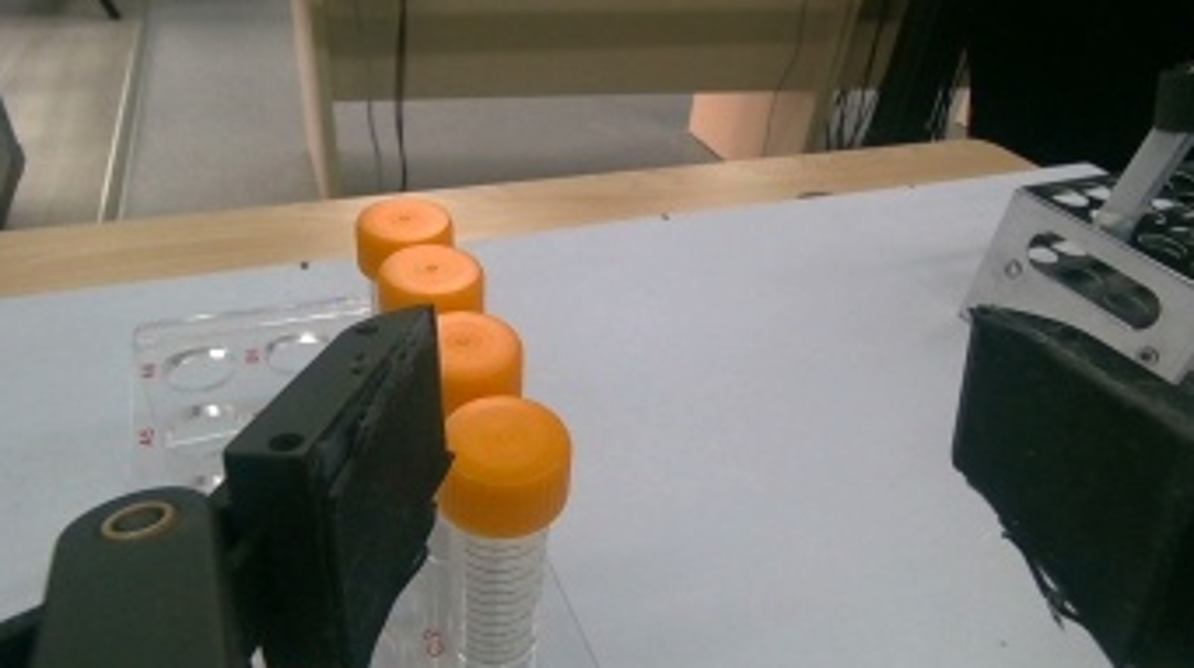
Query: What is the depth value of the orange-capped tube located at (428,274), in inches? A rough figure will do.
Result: Close to 6 inches.
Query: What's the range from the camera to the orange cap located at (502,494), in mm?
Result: 111 millimeters, roughly.
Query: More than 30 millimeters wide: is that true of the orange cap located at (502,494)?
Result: no
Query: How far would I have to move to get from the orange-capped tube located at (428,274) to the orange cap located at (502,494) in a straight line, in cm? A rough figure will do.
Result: Approximately 6 centimeters.
